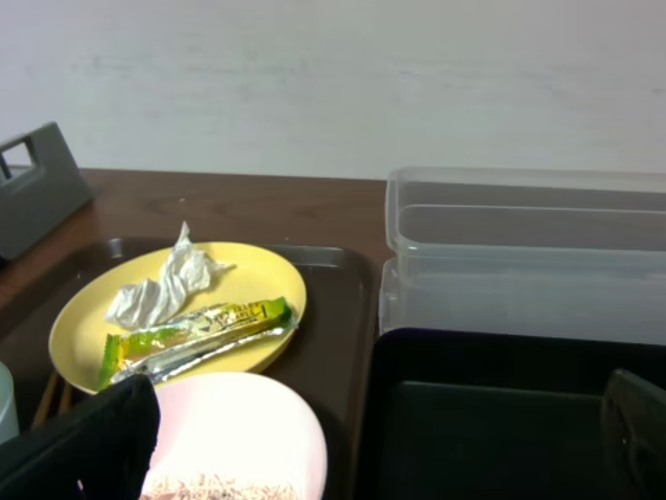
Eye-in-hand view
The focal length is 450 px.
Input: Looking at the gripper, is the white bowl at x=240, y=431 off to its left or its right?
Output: left
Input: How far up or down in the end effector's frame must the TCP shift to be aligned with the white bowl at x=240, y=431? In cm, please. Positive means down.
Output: 12.7
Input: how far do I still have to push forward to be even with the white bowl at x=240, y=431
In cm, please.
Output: 11.4
